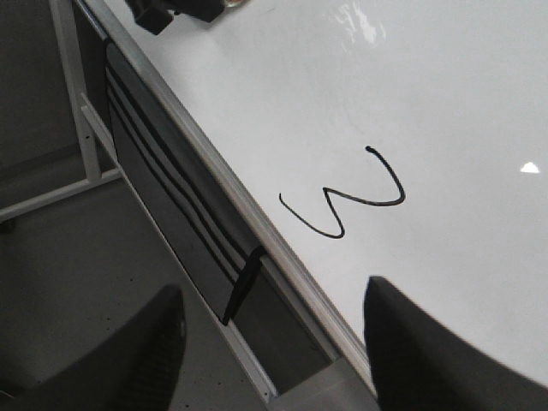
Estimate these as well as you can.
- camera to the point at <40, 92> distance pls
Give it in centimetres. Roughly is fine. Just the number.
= 98
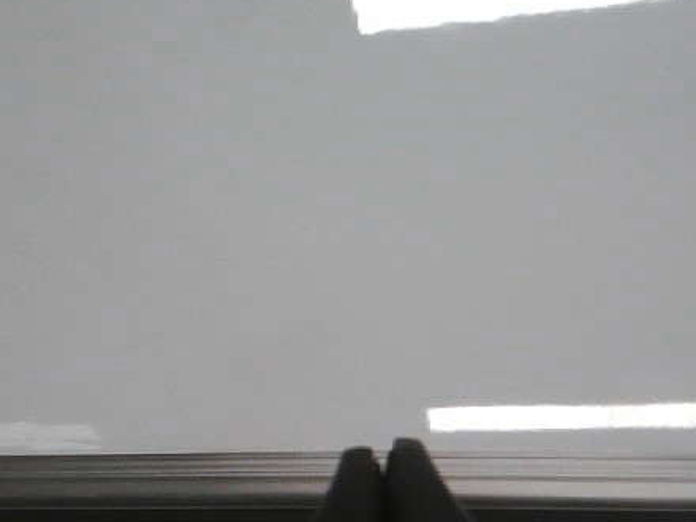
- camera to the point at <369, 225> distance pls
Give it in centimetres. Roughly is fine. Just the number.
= 33
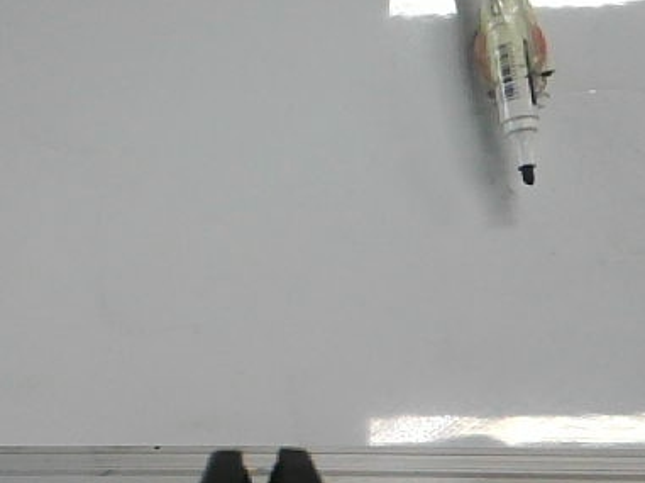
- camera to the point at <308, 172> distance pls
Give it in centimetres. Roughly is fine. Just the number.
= 35
